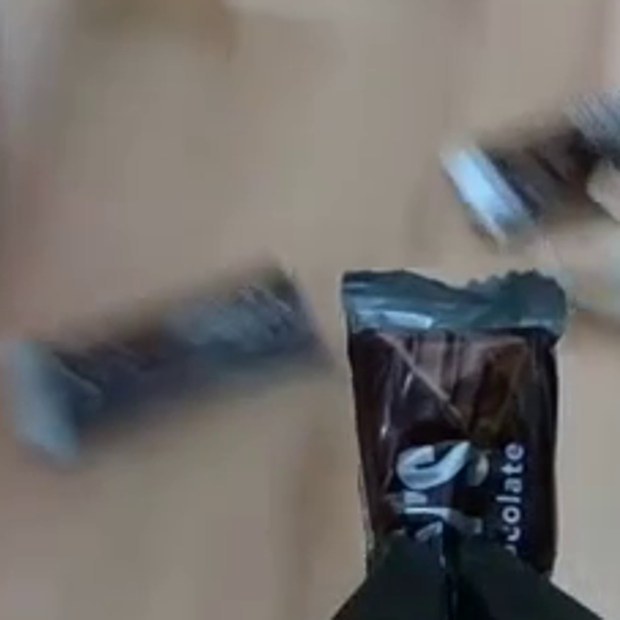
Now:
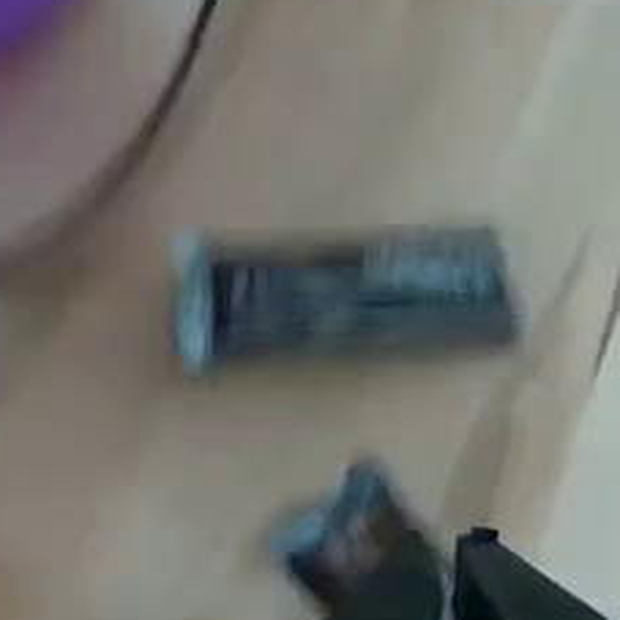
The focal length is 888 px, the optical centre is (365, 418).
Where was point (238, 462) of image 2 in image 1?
[110, 528]
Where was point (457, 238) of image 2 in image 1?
[253, 286]
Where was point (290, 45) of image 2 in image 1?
[93, 142]
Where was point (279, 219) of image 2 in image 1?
[109, 305]
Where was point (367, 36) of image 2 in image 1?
[159, 115]
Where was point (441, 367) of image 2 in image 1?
[269, 400]
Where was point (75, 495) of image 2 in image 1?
out of view
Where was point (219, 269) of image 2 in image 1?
[60, 366]
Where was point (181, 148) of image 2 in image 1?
[15, 264]
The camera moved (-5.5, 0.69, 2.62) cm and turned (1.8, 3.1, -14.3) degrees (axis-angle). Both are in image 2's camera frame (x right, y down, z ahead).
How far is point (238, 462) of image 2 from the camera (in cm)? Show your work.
In image 1: (110, 528)
Lens distortion: small
Without the rotation = (110, 528) rotated by (-1.8, -3.1, 14.3) degrees = (33, 484)
Shift in x = 33 − 238 = -205 px
Pixels from centre = 33 − 365 = -332 px
Depth = (focal length × move right − pixels from centre × move ahead) / shift = (888 × (-5.5) − (-332) × 2.62) / (-205) = (-4884 − (-869.84)) / (-205) = -4014.16 / (-205) = 19.6 cm
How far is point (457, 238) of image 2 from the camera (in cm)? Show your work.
In image 1: (253, 286)
Lens distortion: small
Without the rotation = (253, 286) rotated by (-1.8, -3.1, 14.3) degrees = (238, 284)
Shift in x = 238 − 457 = -219 px
Pixels from centre = 238 − 365 = -127 px
Depth = (focal length × move right − pixels from centre × move ahead) / shift = (888 × (-5.5) − (-127) × 2.62) / (-219) = (-4884 − (-332.74)) / (-219) = -4551.26 / (-219) = 20.8 cm
